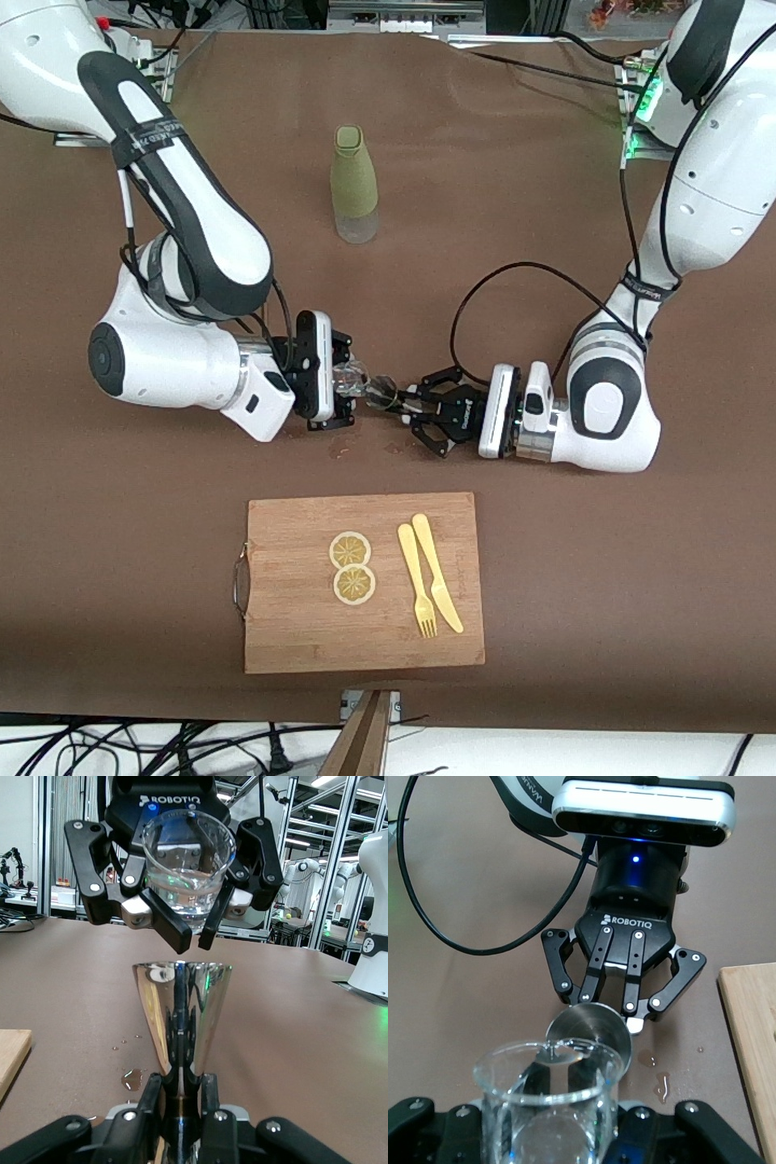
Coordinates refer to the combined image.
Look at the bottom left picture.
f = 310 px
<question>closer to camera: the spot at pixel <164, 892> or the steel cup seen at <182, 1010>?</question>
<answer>Should be the steel cup seen at <182, 1010>.</answer>
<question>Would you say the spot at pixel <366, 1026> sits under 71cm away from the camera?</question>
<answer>Yes</answer>
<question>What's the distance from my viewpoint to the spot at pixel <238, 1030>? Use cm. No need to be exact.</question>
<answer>Depth: 46cm.</answer>
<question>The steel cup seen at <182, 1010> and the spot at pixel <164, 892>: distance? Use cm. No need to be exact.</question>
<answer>Straight line: 11cm.</answer>
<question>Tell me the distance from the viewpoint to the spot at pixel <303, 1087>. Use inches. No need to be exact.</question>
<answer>13in from the camera.</answer>
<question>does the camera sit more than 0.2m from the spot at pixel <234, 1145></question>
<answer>No</answer>
